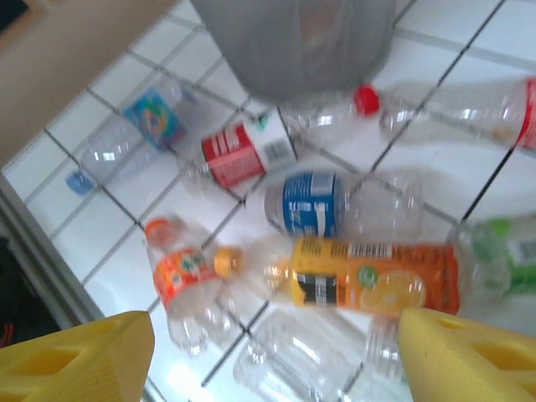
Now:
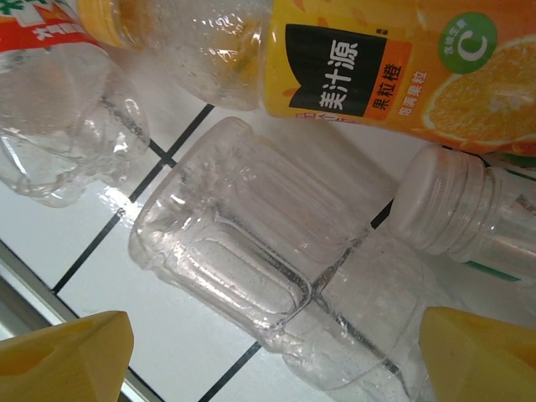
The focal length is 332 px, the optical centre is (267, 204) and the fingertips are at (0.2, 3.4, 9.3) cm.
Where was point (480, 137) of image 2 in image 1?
[389, 312]
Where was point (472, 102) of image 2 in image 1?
[377, 298]
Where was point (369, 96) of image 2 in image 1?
[336, 297]
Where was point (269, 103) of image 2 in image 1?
[294, 302]
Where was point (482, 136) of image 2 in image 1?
[389, 311]
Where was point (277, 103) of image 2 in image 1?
[297, 301]
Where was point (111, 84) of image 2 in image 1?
[220, 292]
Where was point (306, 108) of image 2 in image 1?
[311, 303]
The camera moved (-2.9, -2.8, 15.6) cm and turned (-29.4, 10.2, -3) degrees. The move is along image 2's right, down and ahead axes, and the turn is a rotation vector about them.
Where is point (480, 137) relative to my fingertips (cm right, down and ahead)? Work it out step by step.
Match in image 1: (389, 312)
Lens distortion: small
With the camera's turn undone = (389, 312) rotated by (29.4, -10.2, 3) degrees = (321, 140)
Parallax in x = 321 - 480 = -159 px
Pixels from centre = 321 - 267 = 54 px
Depth = (focal length * move right - pixels from centre * move ahead) / parallax = (332 * (-2.9) - 54 * 15.6) / (-159) = (-962.8 - 842.4) / (-159) = -1805.2 / (-159) = 11.4 cm
Right of the camera = (x - centre x) * depth / focal length = (480 - 267) * 11.4 / 332 = 7.3 cm
Down from the camera = (y - centre y) * depth / focal length = (137 - 204) * 11.4 / 332 = -2.3 cm
From the fingertips = (right, down, depth) - fingertips = (7.3, -2.3, 11.4) - (0.2, 3.4, 9.3) = (7.1, -5.7, 2.1) cm
Is that point where the fingertips would close? no
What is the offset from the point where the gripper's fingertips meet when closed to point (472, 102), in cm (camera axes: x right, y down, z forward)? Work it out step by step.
Match in image 1: (377, 298)
Lens distortion: small
With the camera's turn undone = (377, 298) rotated by (29.4, -10.2, 3) degrees = (312, 127)
Parallax in x = 312 - 472 = -160 px
Pixels from centre = 312 - 267 = 45 px
Depth = (focal length * move right - pixels from centre * move ahead) / parallax = (332 * (-2.9) - 45 * 15.6) / (-160) = (-962.8 - 702) / (-160) = -1664.8 / (-160) = 10.4 cm
Right of the camera = (x - centre x) * depth / focal length = (472 - 267) * 10.4 / 332 = 6.4 cm
Down from the camera = (y - centre y) * depth / focal length = (102 - 204) * 10.4 / 332 = -3.2 cm
From the fingertips = (right, down, depth) - fingertips = (6.4, -3.2, 10.4) - (0.2, 3.4, 9.3) = (6.2, -6.6, 1.1) cm
Is that point where the fingertips would close? no
